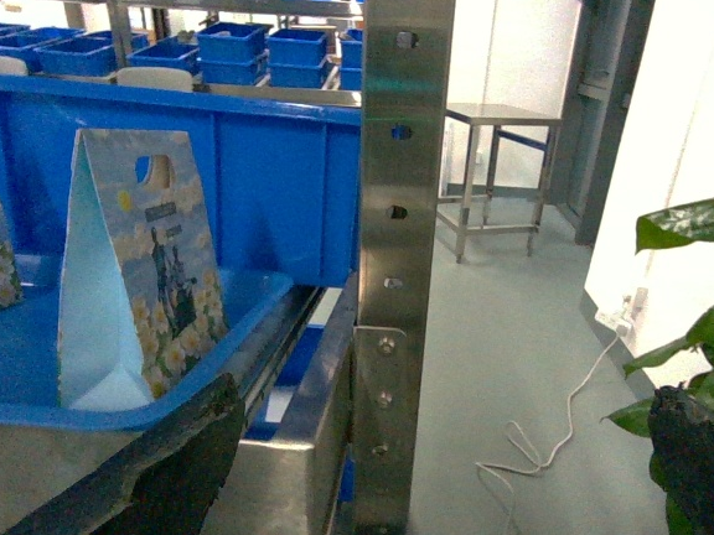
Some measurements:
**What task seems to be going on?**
Bags seem to be being handled or sorted on a blue conveyor.

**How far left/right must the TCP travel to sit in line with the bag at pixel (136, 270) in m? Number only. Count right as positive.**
-0.151

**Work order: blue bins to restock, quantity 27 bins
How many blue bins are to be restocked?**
The work order lists 27 bins to be restocked.

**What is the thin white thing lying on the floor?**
A cord or cable

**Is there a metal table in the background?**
Yes, near the wall.

